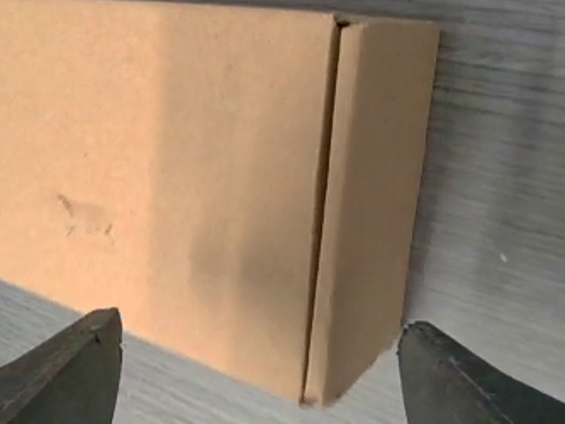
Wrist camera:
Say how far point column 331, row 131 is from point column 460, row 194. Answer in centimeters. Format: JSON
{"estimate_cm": 6}
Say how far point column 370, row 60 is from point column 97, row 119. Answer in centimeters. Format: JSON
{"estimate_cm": 8}
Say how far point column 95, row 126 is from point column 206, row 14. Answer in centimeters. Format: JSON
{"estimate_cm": 5}
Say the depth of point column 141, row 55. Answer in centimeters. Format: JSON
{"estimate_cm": 17}
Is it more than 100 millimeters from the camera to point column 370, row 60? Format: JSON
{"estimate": true}
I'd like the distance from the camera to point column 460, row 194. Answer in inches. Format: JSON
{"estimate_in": 7}
